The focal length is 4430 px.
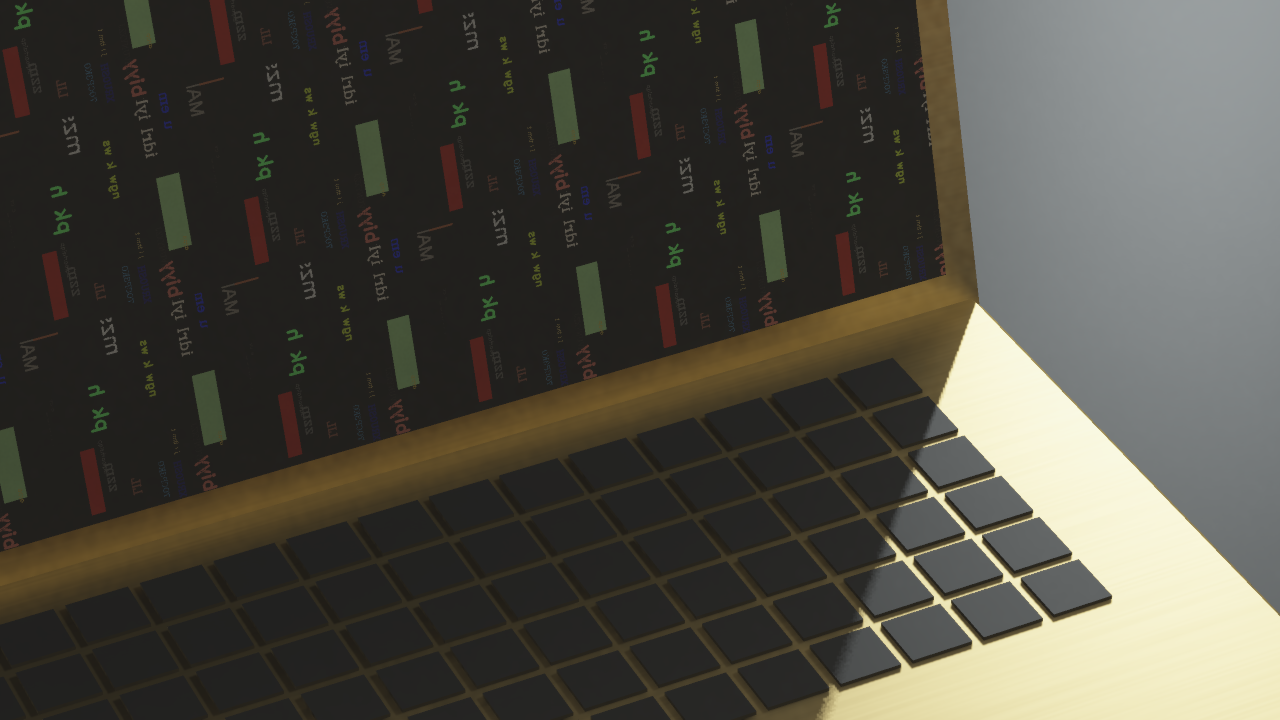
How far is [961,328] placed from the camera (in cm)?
115.1

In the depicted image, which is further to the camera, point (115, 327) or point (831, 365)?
point (831, 365)

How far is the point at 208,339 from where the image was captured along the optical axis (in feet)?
3.525

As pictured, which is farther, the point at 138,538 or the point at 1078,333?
the point at 1078,333

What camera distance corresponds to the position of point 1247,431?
44.55 inches

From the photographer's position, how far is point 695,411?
3.687 feet

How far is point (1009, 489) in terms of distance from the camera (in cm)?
109.2

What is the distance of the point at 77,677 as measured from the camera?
1041mm

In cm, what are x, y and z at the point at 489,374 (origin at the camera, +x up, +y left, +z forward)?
(-0.4, 3.8, 110.9)

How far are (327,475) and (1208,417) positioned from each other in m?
0.227

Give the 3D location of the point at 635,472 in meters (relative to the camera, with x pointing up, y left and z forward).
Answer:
(-0.028, 0.001, 1.102)

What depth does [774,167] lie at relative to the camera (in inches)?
44.31

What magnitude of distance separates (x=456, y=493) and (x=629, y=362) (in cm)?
6.1

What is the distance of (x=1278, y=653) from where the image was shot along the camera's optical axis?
1.039 m

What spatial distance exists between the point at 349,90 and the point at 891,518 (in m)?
0.168

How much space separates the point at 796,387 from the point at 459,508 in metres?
0.097

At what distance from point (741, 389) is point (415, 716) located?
0.151m

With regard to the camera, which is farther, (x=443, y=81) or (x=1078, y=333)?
(x=1078, y=333)

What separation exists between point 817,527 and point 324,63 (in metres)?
0.165

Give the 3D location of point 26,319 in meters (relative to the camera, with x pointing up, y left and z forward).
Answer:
(0.010, 0.146, 1.053)

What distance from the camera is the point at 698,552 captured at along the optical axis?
3.525 feet
